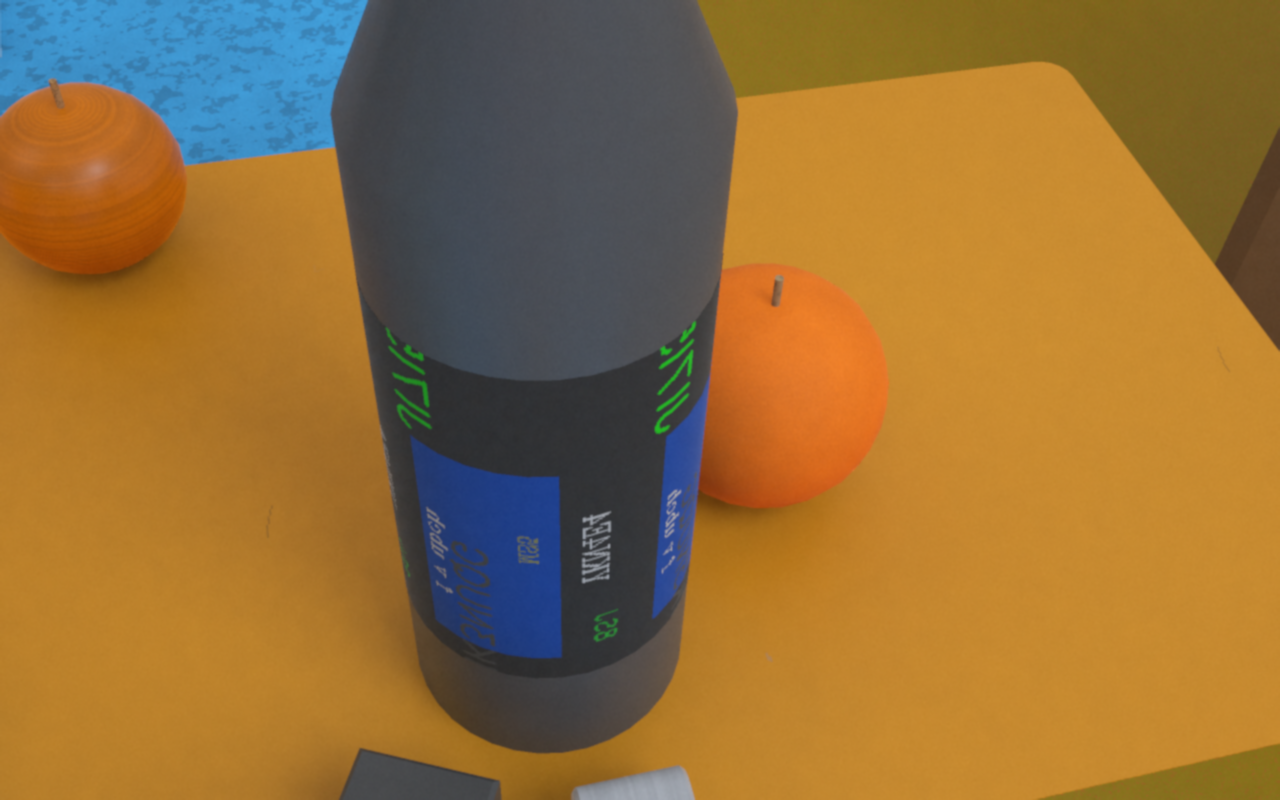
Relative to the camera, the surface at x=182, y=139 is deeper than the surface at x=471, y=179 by 31.0 cm.
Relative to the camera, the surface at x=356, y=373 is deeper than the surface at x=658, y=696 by 7.9 cm.
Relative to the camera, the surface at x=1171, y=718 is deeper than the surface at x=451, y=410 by 11.4 cm.
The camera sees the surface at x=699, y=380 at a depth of 29.4 cm.
